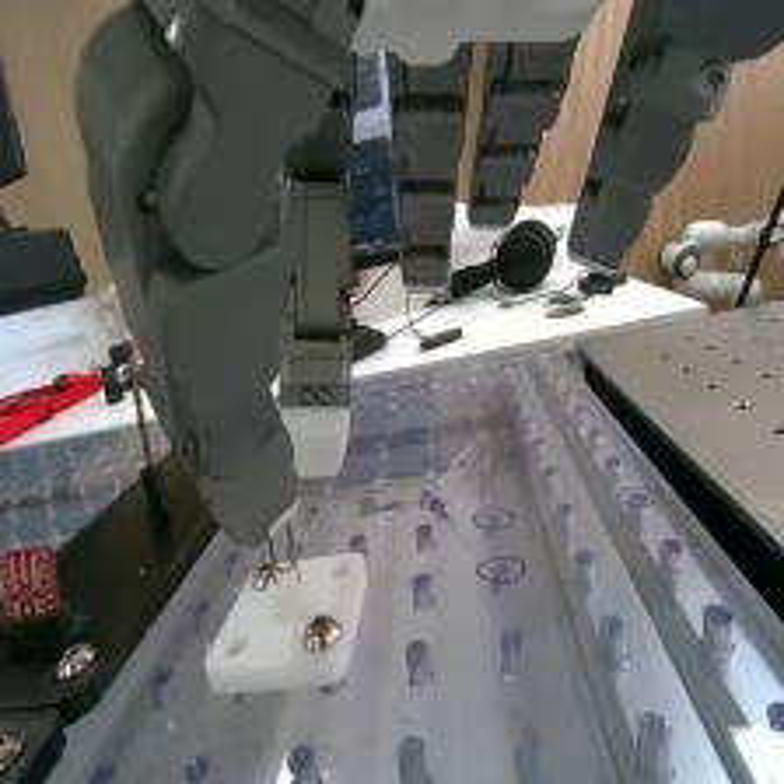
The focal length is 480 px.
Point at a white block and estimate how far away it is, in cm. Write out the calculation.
Position in the image: (260, 645)
Endpoints: (222, 631), (357, 617)
Size in the image = sqrt((357 - 222)^2 + (631 - 617)^2) = 136 px
True size ≈ 3.9 cm
Distance = focal length * true size / size in the image = 480 * 3.9 / 136 = 13.8 cm
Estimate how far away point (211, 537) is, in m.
0.20
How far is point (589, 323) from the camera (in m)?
0.63
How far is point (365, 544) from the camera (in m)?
0.17
